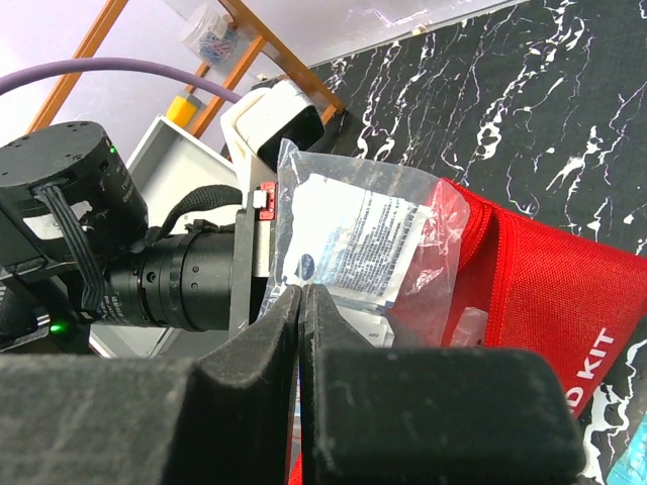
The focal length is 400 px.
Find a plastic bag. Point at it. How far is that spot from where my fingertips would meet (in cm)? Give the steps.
Where the fingertips would meet: at (302, 291), depth ~ 14.9 cm
Plastic bag: at (367, 255), depth ~ 15.3 cm
Forward = object depth - fingertip depth = 15.3 - 14.9 = 0.4 cm
Right of the fingertips ~ 2.5 cm
Down from the fingertips ~ -1.3 cm
Total distance = sqrt(forward**2 + right**2 + down**2) = sqrt(0.4**2 + 2.5**2 + (-1.3)**2) = 2.8 cm
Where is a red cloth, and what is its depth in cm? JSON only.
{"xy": [562, 295], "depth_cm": 18.2}
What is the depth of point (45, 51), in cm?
62.5
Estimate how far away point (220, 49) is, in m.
0.515
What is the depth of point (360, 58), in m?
0.605
